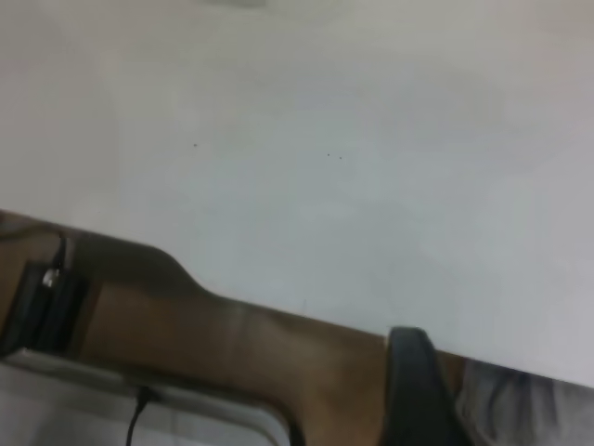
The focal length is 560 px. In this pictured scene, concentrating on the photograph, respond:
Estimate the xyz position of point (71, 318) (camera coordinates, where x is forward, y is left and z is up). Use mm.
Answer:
(1250, 485, -199)

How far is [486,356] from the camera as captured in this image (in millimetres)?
427

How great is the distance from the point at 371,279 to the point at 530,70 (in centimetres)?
21.5

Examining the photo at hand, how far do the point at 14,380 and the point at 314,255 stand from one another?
0.590m

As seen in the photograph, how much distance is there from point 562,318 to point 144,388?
0.693 m

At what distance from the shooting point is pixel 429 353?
0.111 meters

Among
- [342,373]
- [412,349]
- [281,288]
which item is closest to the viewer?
[412,349]

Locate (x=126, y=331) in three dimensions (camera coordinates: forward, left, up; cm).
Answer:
(120.7, 35.1, -22.0)

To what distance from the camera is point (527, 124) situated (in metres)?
0.456

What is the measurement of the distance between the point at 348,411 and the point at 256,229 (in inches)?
31.10

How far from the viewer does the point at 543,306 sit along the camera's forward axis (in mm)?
431

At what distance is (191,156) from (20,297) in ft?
3.154

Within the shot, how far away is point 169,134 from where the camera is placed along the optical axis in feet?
1.523

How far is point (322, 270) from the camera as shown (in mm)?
441

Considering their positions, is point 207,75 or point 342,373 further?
point 342,373

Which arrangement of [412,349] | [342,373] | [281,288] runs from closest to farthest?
[412,349], [281,288], [342,373]

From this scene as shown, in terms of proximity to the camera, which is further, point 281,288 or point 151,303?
point 151,303

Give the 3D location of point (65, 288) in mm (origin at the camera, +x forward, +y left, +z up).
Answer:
(1243, 495, -133)

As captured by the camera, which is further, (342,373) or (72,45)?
(342,373)

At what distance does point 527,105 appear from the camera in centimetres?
45.9

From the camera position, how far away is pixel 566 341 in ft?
1.398

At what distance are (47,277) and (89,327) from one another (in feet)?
0.507

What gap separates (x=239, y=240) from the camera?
1.467ft
